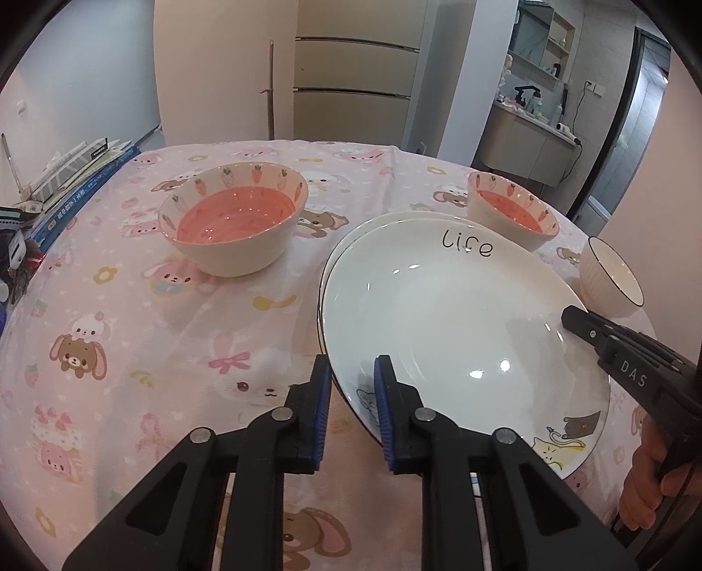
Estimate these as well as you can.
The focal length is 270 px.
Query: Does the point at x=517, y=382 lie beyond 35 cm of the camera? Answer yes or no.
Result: no
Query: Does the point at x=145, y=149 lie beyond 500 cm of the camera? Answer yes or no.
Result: no
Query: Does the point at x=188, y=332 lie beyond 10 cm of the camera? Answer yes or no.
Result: yes
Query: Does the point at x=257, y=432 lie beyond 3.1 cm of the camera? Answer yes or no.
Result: yes
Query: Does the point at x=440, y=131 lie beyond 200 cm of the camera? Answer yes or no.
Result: no
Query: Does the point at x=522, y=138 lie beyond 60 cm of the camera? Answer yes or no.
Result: yes
